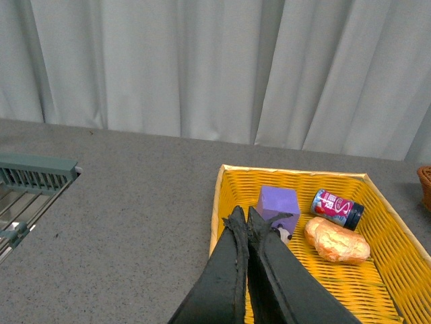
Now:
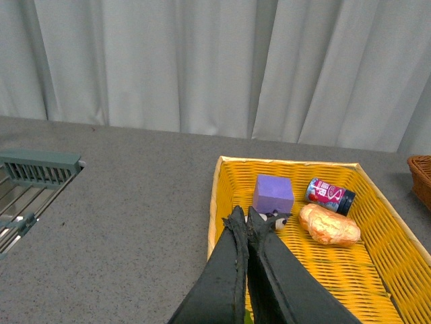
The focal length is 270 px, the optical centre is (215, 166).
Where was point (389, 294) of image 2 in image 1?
[402, 318]
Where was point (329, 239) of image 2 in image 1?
[337, 256]
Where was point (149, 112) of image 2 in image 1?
[149, 116]
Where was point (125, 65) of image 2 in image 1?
[125, 68]
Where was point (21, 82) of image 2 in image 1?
[17, 84]
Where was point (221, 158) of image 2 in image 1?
[223, 167]
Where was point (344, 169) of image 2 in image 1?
[351, 180]
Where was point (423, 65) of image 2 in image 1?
out of view
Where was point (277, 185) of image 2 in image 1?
[282, 198]
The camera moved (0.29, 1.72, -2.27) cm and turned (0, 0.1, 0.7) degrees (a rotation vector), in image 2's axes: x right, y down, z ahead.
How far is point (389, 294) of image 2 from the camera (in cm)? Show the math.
Match in image 1: (402, 318)
Lens distortion: small
Corrected for the turn = (402, 318) rotated by (0, -0.1, -0.7) degrees = (403, 316)
Shift in y = 316 - 294 = 22 px
Pixels from centre = 316 - 166 = 150 px
Depth = (focal length · move down - pixels from centre · move ahead) / shift = (270 · 1.72 - 150 · (-2.27)) / 22 = (464.4 - (-340.5)) / 22 = 804.9 / 22 = 36.6 cm
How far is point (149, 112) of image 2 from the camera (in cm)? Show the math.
Match in image 1: (149, 116)
Lens distortion: small
Corrected for the turn = (149, 116) rotated by (0, -0.1, -0.7) degrees = (148, 117)
Shift in y = 117 - 112 = 5 px, too small to triangulate
Depth by eye ≈ 72.1 cm
